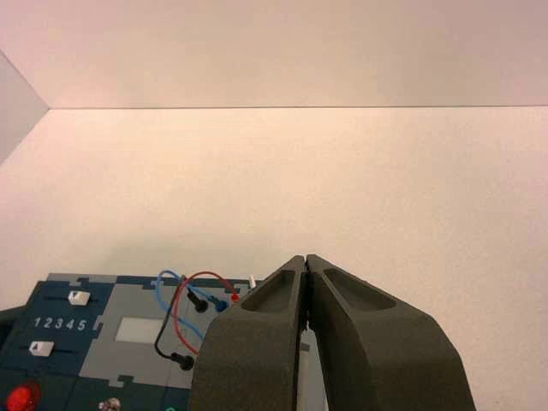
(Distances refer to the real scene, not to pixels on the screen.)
Calculate the distance from the spot at pixel x=134, y=151 to the spot at pixel x=74, y=210. Answer in a sentence.
Answer: That's roughly 14.9 centimeters.
What depth does the camera see the spot at pixel x=525, y=192 at? Answer in a sentence.
Answer: The depth is 46.7 centimeters.
More than 27 centimeters between the camera and the spot at pixel x=295, y=151? Reply YES or NO.
Answer: YES
